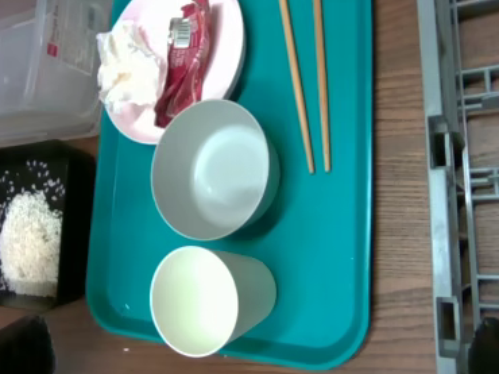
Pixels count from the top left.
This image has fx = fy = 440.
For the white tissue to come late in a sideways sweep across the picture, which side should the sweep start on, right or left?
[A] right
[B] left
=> [A] right
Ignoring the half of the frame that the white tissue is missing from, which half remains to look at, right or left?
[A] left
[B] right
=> [A] left
